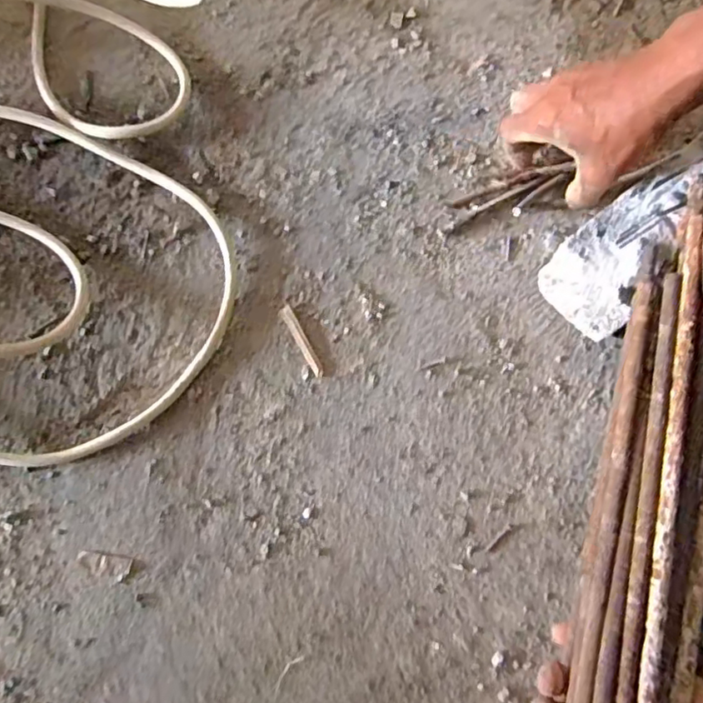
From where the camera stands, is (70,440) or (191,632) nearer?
(191,632)

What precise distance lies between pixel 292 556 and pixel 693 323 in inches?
12.21

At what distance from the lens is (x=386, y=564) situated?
0.419 m

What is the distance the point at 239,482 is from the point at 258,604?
0.087 meters

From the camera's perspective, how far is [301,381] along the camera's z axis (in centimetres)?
46.2

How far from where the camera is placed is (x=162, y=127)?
51.6cm

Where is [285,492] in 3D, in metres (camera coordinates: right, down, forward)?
(-0.049, 0.107, 0.436)

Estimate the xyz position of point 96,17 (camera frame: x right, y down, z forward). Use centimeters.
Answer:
(-22.5, -29.2, 54.4)

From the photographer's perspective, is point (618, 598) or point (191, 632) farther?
point (191, 632)

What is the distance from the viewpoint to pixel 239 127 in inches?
20.80

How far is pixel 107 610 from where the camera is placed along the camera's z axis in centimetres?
39.8

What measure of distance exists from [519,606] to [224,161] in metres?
0.427

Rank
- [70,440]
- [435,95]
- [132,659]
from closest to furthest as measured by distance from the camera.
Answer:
[132,659] < [70,440] < [435,95]

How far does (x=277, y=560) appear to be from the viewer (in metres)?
0.417

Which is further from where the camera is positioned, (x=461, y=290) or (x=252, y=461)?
(x=461, y=290)

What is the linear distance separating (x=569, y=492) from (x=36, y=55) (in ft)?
1.872

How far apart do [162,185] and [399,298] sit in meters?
0.220

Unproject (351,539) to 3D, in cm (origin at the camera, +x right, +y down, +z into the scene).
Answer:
(0.1, 13.9, 42.5)

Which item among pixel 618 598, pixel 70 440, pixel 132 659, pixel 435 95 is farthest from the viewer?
pixel 435 95

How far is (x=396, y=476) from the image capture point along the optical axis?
17.36 inches

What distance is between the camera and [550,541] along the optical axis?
1.399 feet

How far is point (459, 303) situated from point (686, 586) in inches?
9.99

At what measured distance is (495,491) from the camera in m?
0.438
